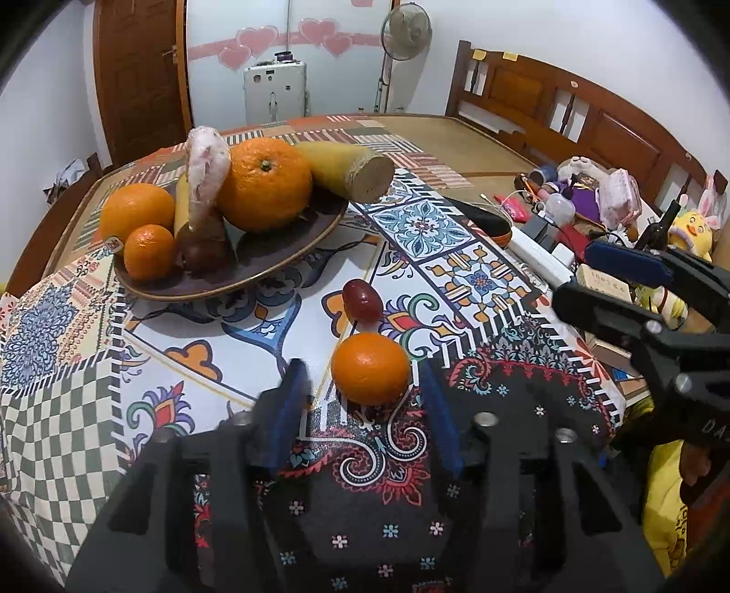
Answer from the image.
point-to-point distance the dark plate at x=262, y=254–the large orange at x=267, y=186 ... 1.7 inches
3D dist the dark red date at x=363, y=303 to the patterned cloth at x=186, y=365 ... 4.1 inches
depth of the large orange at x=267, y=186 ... 5.9 inches
